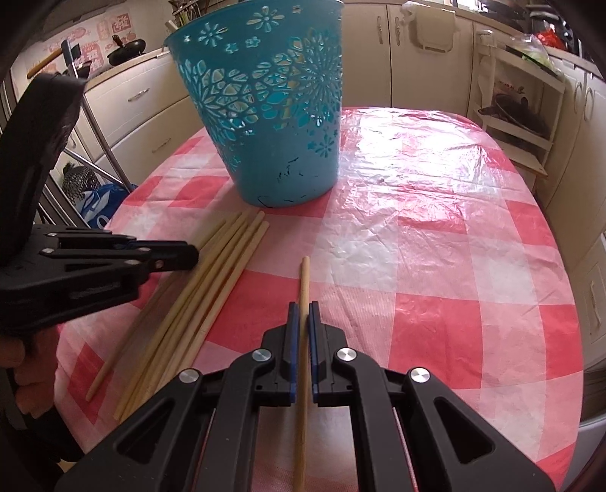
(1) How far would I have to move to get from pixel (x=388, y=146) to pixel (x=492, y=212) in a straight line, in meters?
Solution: about 0.136 m
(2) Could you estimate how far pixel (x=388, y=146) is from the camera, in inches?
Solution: about 9.2 in
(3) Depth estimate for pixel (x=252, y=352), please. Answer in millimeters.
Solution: about 81 mm
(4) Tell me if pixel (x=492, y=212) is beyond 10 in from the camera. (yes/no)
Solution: no
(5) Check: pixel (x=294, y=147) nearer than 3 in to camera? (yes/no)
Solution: no
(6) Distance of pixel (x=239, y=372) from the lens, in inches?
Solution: about 2.7 in
